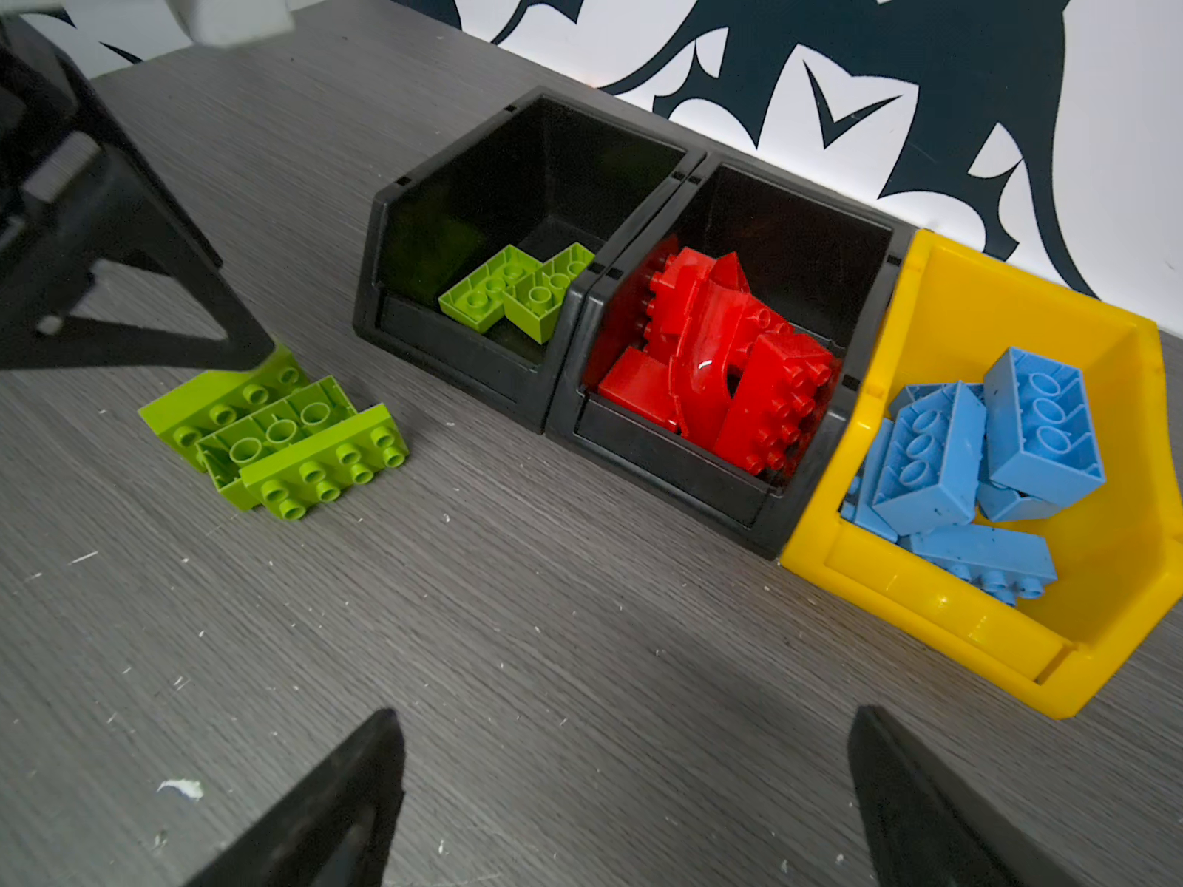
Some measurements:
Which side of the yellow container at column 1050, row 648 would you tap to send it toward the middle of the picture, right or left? right
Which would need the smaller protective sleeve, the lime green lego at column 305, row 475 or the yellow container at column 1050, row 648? the lime green lego
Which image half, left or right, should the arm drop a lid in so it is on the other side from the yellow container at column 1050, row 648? left
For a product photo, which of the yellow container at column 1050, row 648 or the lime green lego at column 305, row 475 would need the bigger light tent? the yellow container
